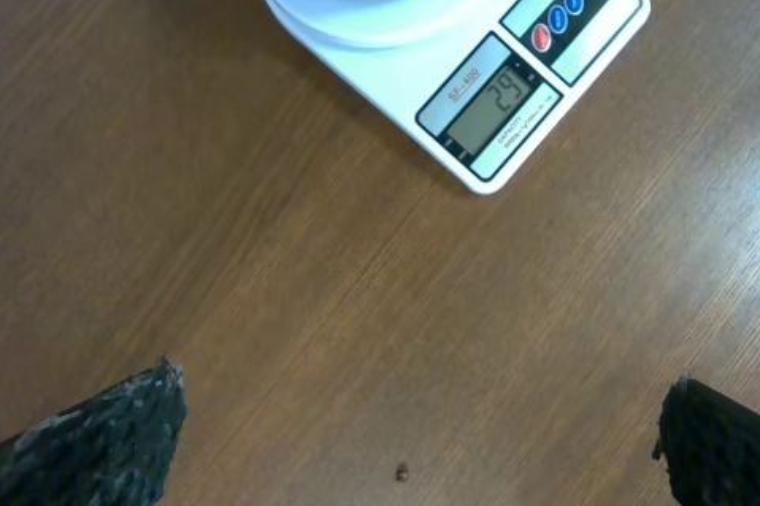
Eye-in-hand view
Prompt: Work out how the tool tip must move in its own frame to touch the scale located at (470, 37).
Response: right: 2.2 cm, up: 3.8 cm and forward: 23.4 cm

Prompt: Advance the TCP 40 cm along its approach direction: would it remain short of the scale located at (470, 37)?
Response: no

